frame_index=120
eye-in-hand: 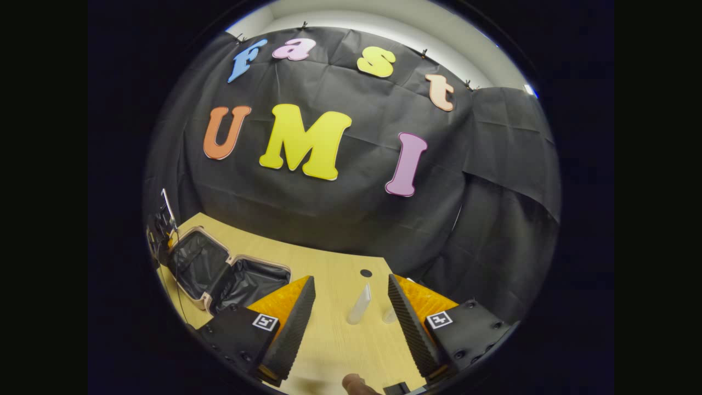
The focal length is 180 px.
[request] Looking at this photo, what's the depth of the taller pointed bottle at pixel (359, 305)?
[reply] The depth is 43.3 cm.
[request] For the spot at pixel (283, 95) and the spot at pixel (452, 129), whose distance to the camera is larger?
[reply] My answer is the spot at pixel (452, 129).
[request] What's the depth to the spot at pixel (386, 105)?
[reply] Estimated at 69.6 cm.
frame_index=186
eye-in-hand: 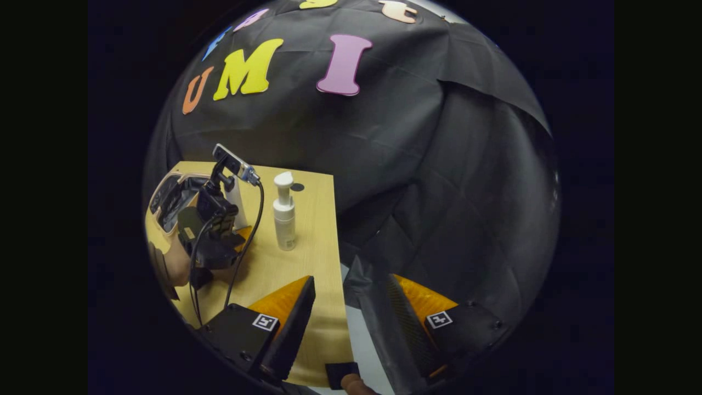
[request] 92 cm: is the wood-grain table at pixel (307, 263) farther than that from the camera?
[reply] no
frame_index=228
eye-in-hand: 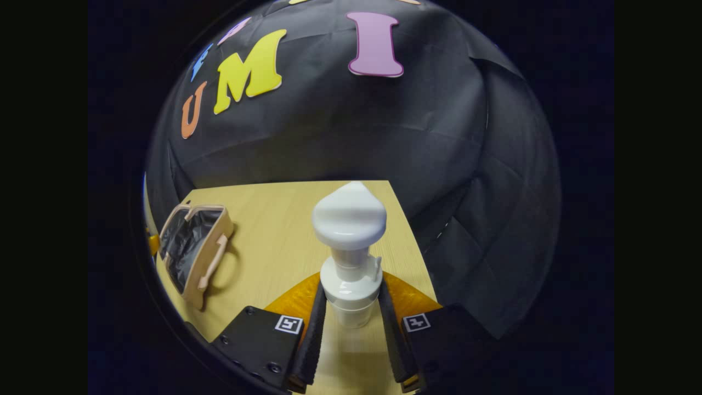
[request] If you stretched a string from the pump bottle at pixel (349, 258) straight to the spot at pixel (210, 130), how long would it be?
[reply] About 78.4 cm.
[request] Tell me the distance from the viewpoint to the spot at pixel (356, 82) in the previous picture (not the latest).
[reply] Around 54.1 cm.
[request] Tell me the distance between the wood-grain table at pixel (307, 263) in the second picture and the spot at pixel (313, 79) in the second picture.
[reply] approx 75.2 cm
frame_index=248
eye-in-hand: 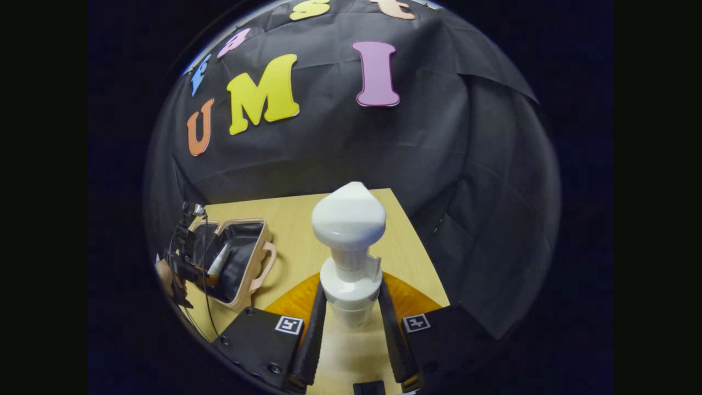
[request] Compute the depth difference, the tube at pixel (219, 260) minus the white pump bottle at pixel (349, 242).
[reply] Close to 33.9 cm.
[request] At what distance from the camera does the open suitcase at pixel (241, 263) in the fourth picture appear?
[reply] About 43.9 cm.
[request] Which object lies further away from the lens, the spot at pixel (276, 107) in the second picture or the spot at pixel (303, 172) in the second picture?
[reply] The spot at pixel (303, 172) in the second picture lies farther out.
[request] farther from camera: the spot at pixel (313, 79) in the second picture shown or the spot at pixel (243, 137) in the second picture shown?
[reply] The more distant is the spot at pixel (243, 137) in the second picture shown.
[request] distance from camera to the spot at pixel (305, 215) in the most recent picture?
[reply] Somewhere near 65.8 cm.
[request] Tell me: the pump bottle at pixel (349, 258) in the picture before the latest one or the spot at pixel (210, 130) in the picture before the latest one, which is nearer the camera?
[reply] It looks like the pump bottle at pixel (349, 258) in the picture before the latest one is nearer.
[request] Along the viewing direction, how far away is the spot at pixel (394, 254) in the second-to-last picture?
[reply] About 36.9 cm.
